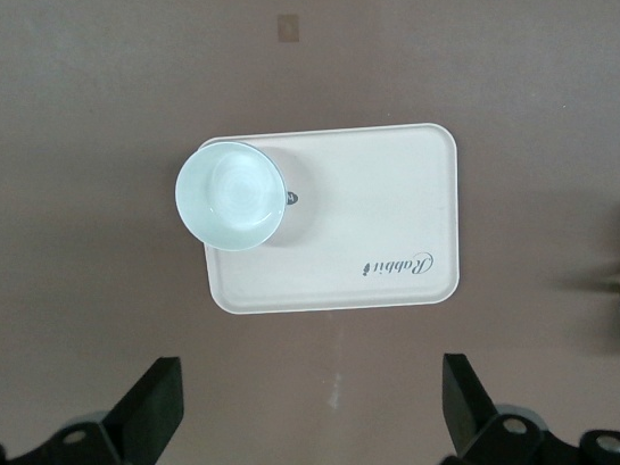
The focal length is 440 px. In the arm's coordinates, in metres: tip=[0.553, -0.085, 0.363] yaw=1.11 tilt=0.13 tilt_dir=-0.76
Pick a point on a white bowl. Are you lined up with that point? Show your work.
White bowl: at (231, 197)
Going straight down, the gripper lands at: (345, 183)
Offset right in the image ≈ -0.134 m
Offset up in the image ≈ -0.011 m
Image right, in the arm's axes = (cos(yaw), sin(yaw)) = (cos(1.11), sin(1.11)) = (0.445, 0.896)
Image up, in the arm's axes = (-sin(yaw), cos(yaw)) = (-0.896, 0.445)
Move = offset right × image right + offset up × image up = -0.134 × (0.445, 0.896) + (-0.011) × (-0.896, 0.445) = (-0.050, -0.125) m
Goal = tip + move = (0.553, -0.085) + (-0.050, -0.125) = (0.503, -0.210) m
Distance to move = √((-0.050)² + (-0.125)²) = 0.135 m
Lined up (within 0.02 m)? 0.135 ≥ 0.02, so no
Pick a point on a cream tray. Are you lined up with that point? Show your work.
Cream tray: at (362, 250)
Going straight down, the gripper lands at: (345, 183)
Offset right in the image ≈ 0.019 m
Offset up in the image ≈ -0.083 m
Image right, in the arm's axes = (cos(yaw), sin(yaw)) = (cos(1.11), sin(1.11)) = (0.445, 0.896)
Image up, in the arm's axes = (-sin(yaw), cos(yaw)) = (-0.896, 0.445)
Move = offset right × image right + offset up × image up = 0.019 × (0.445, 0.896) + (-0.083) × (-0.896, 0.445) = (0.083, -0.020) m
Goal = tip + move = (0.553, -0.085) + (0.083, -0.020) = (0.636, -0.105) m
Distance to move = √(0.083² + (-0.020)²) = 0.085 m
Lined up (within 0.02 m)? 0.085 ≥ 0.02, so no
